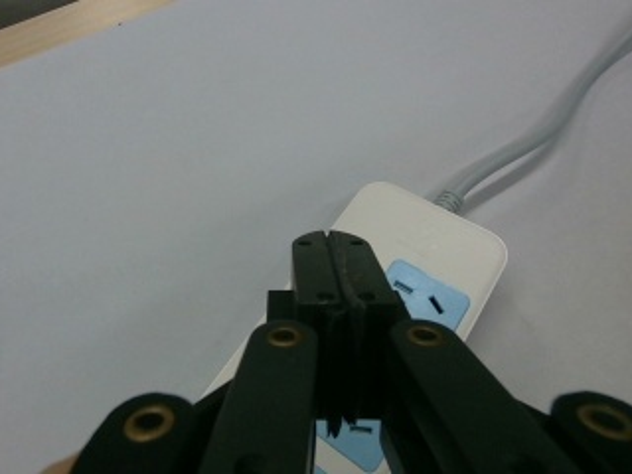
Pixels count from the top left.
Prompt: Depth of pixel (x=68, y=427) from the viewer?
[a] 0.124 m
[b] 0.182 m
Response: b

Prompt: How much distance separates the camera from pixel (x=461, y=417)?
[a] 0.055 m
[b] 0.120 m
[c] 0.025 m
Response: a

Prompt: Does pixel (x=435, y=362) fall at a range of less than 0.03 m from the camera?
[a] Yes
[b] No
Response: b

Prompt: When you look at this photo, can you tell me which of the two, pixel (x=589, y=190) or pixel (x=204, y=435), is positioned farther away from the camera that took it?
[a] pixel (x=204, y=435)
[b] pixel (x=589, y=190)
Response: b

Prompt: Of pixel (x=153, y=210) and pixel (x=255, y=380), which has the smaller depth?
[a] pixel (x=153, y=210)
[b] pixel (x=255, y=380)
Response: b

